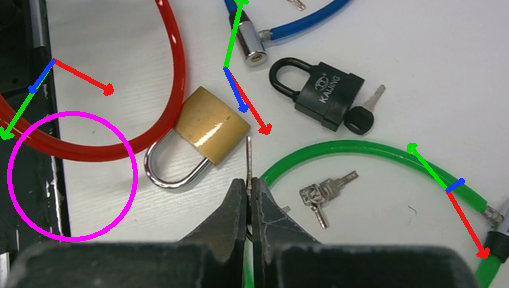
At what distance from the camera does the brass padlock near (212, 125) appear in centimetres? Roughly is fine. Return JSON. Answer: {"estimate_cm": 30}
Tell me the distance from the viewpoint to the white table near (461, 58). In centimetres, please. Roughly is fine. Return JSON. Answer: {"estimate_cm": 34}
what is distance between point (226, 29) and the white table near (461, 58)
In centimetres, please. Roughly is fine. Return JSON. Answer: {"estimate_cm": 25}
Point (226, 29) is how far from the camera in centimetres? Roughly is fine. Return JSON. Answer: {"estimate_cm": 35}
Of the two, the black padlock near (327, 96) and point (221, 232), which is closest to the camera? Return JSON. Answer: {"estimate": "point (221, 232)"}
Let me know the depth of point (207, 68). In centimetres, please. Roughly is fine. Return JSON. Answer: {"estimate_cm": 34}
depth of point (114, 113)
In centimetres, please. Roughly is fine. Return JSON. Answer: {"estimate_cm": 32}
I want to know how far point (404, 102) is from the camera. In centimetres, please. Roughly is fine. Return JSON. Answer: {"estimate_cm": 33}
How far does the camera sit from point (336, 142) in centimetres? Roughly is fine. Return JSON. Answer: {"estimate_cm": 31}
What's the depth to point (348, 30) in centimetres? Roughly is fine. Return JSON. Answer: {"estimate_cm": 35}
